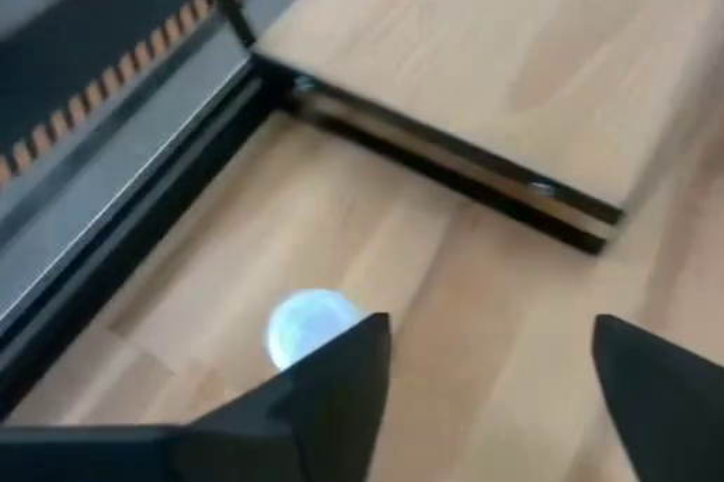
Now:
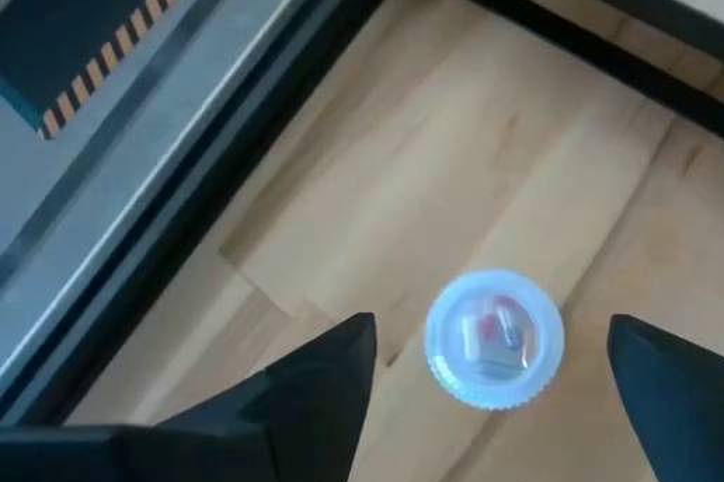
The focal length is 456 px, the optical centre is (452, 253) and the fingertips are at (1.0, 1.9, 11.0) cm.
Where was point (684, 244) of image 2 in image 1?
[473, 282]
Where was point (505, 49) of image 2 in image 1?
[347, 159]
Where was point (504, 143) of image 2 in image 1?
[344, 225]
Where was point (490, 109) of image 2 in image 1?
[335, 202]
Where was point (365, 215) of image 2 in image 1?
[239, 285]
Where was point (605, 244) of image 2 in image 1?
[421, 288]
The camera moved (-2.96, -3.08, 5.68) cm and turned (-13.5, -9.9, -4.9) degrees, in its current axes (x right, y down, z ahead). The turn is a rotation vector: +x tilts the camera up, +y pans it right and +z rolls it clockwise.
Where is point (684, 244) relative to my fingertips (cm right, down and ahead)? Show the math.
Match in image 1: (473, 282)
Lens distortion: small
With the camera's turn undone = (473, 282) rotated by (13.5, 9.9, 4.9) degrees = (557, 178)
Parallax in x = 557 - 684 = -127 px
Pixels from centre = 557 - 452 = 105 px
Depth = (focal length * move right - pixels from centre * move ahead) / parallax = (456 * (-2.96) - 105 * 5.68) / (-127) = (-1349.76 - 596.4) / (-127) = -1946.16 / (-127) = 15.3 cm
Right of the camera = (x - centre x) * depth / focal length = (684 - 452) * 15.3 / 456 = 7.8 cm
Down from the camera = (y - centre y) * depth / focal length = (244 - 253) * 15.3 / 456 = -0.3 cm
Offset = (right, down, depth) - fingertips = (7.8, -0.3, 15.3) - (1.0, 1.9, 11.0) = (6.8, -2.2, 4.3) cm
Between the fingers? no
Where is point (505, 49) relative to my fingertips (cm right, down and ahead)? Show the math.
Match in image 1: (347, 159)
Lens distortion: small
With the camera's turn undone = (347, 159) rotated by (13.5, 9.9, 4.9) degrees = (436, 37)
Parallax in x = 436 - 505 = -69 px
Pixels from centre = 436 - 452 = -16 px
Depth = (focal length * move right - pixels from centre * move ahead) / parallax = (456 * (-2.96) - (-16) * 5.68) / (-69) = (-1349.76 - (-90.88)) / (-69) = -1258.88 / (-69) = 18.2 cm
Right of the camera = (x - centre x) * depth / focal length = (505 - 452) * 18.2 / 456 = 2.1 cm
Down from the camera = (y - centre y) * depth / focal length = (49 - 253) * 18.2 / 456 = -8.1 cm
Offset = (right, down, depth) - fingertips = (2.1, -8.1, 18.2) - (1.0, 1.9, 11.0) = (1.1, -10.0, 7.2) cm
Between the fingers? no
